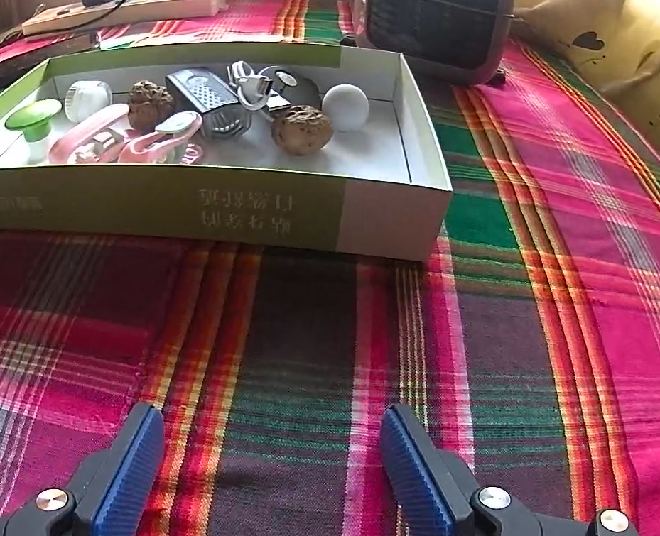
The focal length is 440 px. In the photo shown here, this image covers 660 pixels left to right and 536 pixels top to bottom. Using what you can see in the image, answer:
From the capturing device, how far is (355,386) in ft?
0.441

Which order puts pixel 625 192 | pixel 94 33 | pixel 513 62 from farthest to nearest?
1. pixel 513 62
2. pixel 94 33
3. pixel 625 192

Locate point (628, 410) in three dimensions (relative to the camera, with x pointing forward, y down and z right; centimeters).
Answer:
(13.5, 5.1, 11.9)

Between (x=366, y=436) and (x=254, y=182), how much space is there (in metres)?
0.091

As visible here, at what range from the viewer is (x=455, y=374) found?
141 mm

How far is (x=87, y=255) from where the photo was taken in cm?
16.0

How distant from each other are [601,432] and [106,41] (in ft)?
1.589

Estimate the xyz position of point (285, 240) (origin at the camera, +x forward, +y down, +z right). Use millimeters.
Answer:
(166, -11, -17)

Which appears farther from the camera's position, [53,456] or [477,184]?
[477,184]

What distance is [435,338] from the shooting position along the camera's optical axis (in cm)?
15.0

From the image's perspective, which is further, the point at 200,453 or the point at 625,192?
the point at 625,192

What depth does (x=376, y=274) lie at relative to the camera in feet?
0.551

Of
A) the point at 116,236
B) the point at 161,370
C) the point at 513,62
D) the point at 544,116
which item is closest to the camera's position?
the point at 161,370

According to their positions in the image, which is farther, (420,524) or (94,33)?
(94,33)

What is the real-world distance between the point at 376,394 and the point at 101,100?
226 mm

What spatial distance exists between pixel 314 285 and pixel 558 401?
0.101 metres

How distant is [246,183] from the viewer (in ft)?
0.482

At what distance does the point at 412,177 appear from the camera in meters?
0.209

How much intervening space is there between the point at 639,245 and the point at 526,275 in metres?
0.101

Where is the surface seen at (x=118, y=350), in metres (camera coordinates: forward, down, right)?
(0.133, 0.027, -0.071)

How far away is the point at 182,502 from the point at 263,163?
0.516 feet

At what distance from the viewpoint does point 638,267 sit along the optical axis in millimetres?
194

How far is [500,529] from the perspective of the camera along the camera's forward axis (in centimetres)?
6.5
